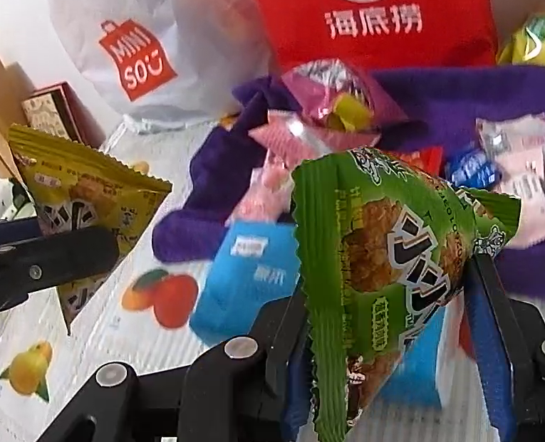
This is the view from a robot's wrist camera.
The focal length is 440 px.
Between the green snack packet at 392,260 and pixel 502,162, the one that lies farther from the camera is pixel 502,162.
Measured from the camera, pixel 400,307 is 0.091 metres away.
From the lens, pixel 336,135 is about 0.346 metres away.
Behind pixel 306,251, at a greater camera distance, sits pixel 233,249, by 0.213 metres.
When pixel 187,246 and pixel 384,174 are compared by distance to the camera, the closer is pixel 384,174.
